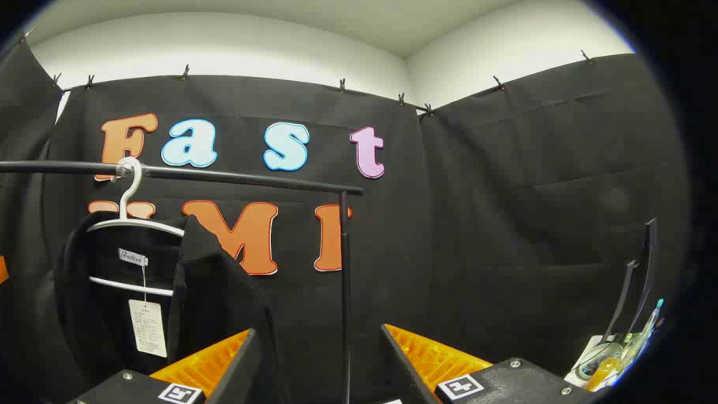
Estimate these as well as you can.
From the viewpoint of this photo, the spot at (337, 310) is 103.5 cm away.
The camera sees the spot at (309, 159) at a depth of 111.4 cm.
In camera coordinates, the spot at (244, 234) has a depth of 90.0 cm.
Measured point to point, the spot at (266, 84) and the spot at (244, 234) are 88.2 cm apart.
